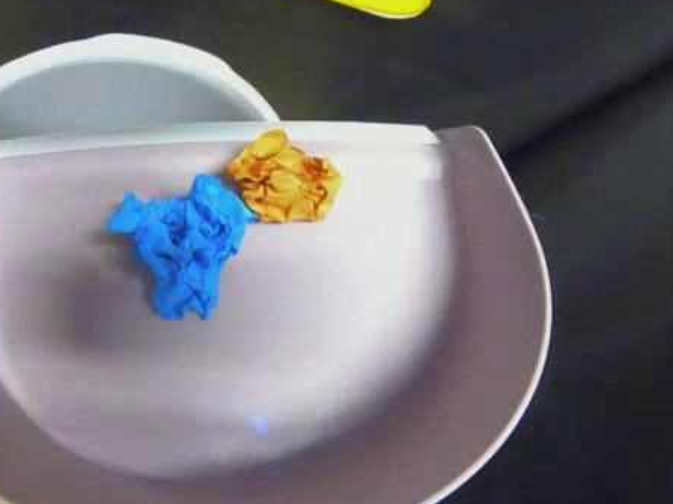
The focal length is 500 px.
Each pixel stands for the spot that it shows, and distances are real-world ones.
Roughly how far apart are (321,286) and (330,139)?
0.063 m

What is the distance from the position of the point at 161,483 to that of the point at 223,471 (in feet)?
0.067

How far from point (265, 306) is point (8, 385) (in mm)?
97

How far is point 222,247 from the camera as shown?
0.527 ft

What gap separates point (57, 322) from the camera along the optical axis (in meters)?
0.144

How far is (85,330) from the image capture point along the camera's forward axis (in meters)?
0.146

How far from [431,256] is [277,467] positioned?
0.102 m

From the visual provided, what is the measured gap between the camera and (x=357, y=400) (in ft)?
0.521

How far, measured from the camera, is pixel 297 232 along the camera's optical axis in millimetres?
172

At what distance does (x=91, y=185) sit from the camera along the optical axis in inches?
6.18

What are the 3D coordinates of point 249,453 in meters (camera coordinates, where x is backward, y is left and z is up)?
(-0.142, 0.026, -0.074)

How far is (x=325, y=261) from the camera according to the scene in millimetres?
172

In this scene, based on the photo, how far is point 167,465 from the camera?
0.437 feet

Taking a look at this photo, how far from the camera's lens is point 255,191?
16.5 centimetres

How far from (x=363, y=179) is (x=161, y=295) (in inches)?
3.49

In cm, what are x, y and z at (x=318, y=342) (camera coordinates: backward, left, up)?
(-16.5, 0.6, -3.5)

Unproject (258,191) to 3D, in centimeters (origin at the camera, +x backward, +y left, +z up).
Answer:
(-16.6, 2.7, 2.4)

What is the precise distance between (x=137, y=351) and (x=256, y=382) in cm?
4.3
